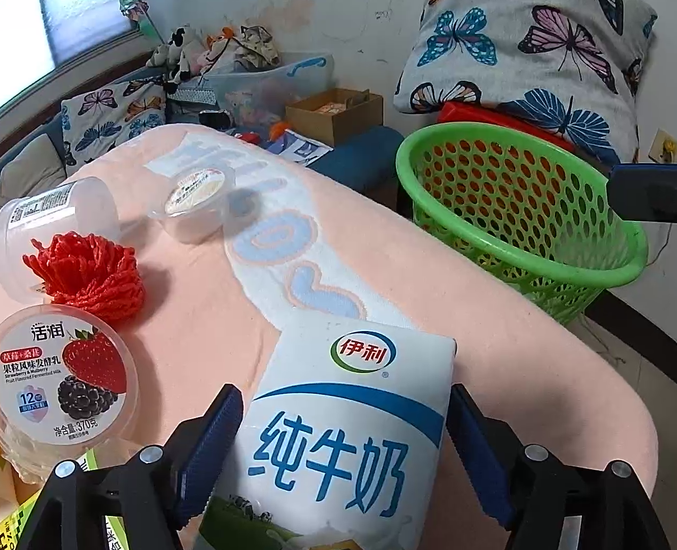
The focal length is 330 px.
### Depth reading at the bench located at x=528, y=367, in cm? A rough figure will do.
14

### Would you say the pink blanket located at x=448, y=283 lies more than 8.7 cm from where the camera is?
yes

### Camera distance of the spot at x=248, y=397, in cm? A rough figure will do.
14

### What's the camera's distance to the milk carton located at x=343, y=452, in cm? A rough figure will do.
8

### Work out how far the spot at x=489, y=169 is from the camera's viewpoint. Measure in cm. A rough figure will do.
39

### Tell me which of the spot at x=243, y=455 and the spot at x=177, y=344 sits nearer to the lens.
spot at x=243, y=455

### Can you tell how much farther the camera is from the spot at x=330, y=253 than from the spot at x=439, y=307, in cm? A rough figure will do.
4

